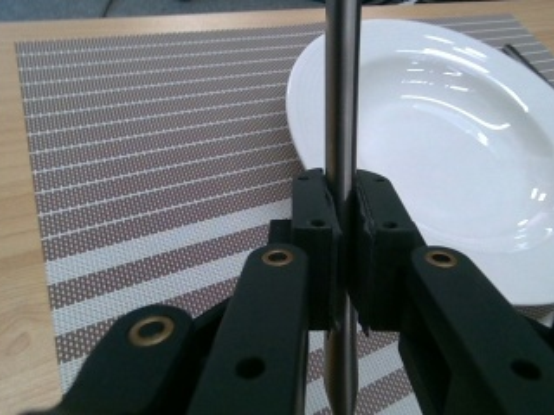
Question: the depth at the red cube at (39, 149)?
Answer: Not in this picture

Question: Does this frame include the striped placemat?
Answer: Yes

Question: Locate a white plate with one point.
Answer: (473, 146)

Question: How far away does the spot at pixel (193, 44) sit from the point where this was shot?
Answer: 263 mm

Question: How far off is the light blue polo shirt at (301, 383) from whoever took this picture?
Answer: Not in frame

